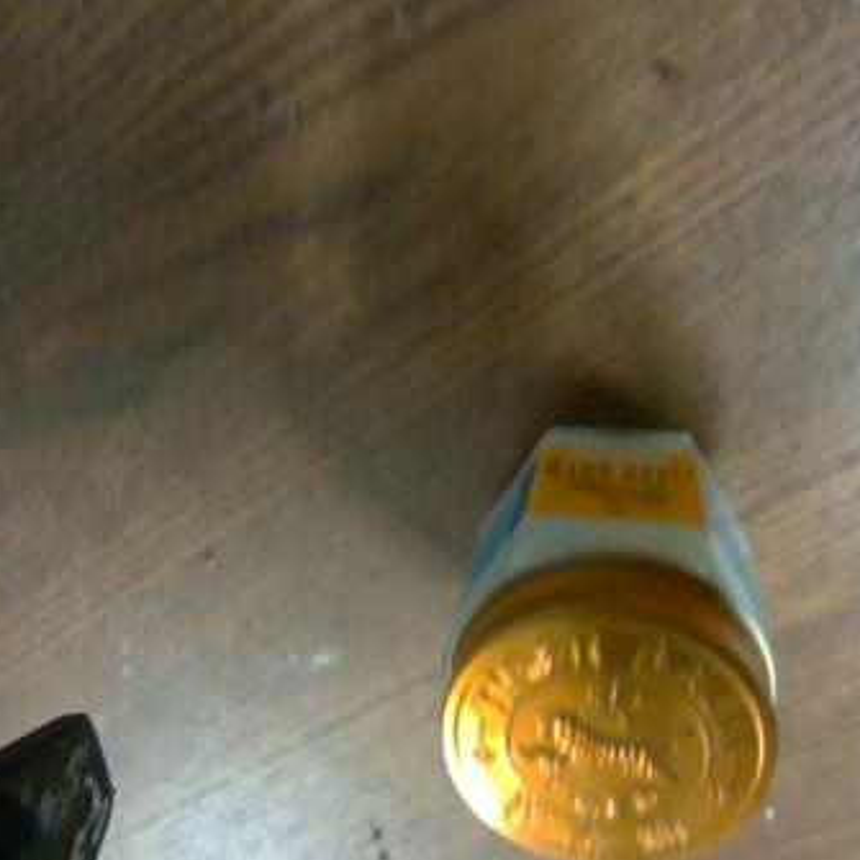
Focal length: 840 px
Please say whether the gold-lidded jar located at [607, 732] lies to the right of the robot's hand.
Yes.

From the gripper's perspective, how far above or below its aim is the gold-lidded jar located at [607, 732]?
0.4 centimetres up relative to the gripper axis.

